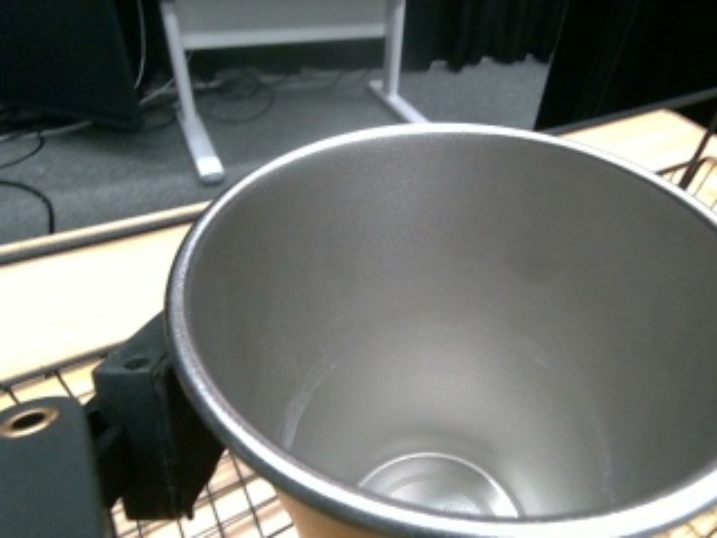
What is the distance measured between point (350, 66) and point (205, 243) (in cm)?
214.5

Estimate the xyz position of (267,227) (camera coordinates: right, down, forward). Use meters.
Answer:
(-0.015, -0.007, 0.083)

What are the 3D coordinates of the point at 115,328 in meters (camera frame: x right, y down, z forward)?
(-0.123, 0.030, 0.260)

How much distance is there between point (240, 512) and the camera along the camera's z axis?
0.195 m

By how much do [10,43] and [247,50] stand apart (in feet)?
2.546

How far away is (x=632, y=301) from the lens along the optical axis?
8.3 centimetres

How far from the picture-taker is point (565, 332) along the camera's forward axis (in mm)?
99

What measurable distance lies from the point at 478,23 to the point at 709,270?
230.9 cm

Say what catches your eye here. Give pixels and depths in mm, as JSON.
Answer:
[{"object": "cup", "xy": [482, 337], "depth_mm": 114}]

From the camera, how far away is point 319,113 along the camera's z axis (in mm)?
1752

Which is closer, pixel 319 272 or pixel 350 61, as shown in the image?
pixel 319 272

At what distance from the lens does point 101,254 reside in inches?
11.74

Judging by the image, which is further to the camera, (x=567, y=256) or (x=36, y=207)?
(x=36, y=207)

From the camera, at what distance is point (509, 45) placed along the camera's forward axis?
2194mm

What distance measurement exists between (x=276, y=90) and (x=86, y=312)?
1.748 metres

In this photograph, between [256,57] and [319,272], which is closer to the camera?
[319,272]

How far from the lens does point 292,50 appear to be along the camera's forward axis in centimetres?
193.7

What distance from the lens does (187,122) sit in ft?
5.211
